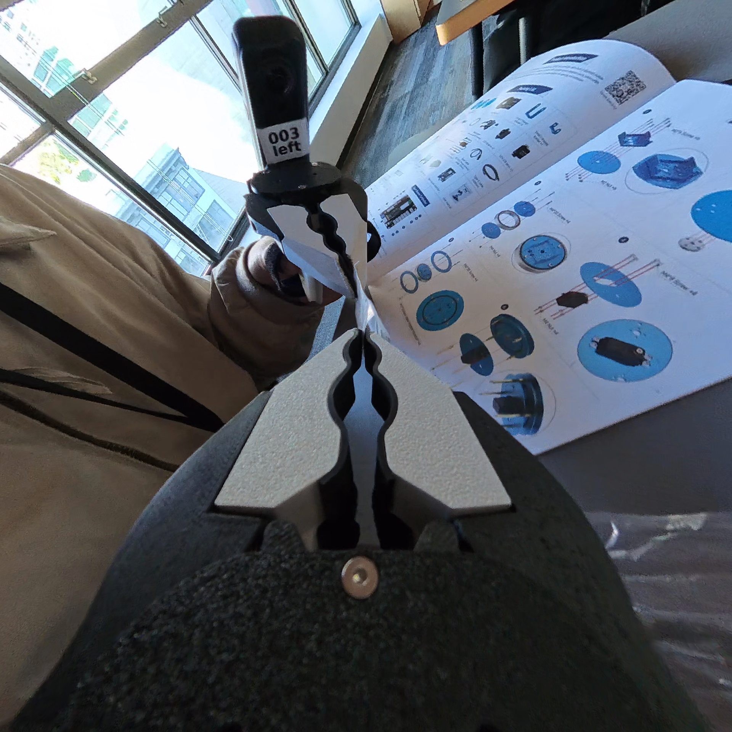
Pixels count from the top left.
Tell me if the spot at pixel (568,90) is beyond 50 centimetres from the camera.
nope
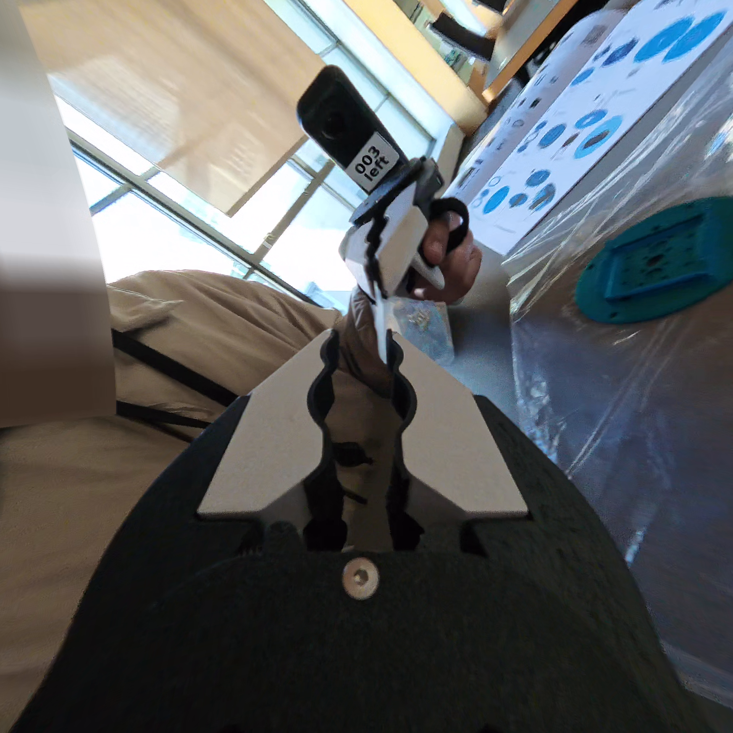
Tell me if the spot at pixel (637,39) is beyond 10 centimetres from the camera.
yep
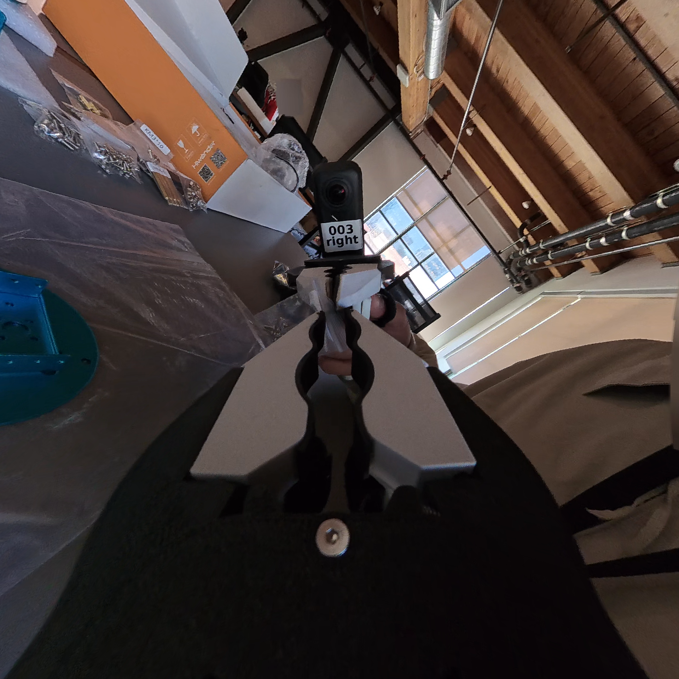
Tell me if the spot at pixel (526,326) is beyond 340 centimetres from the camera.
yep
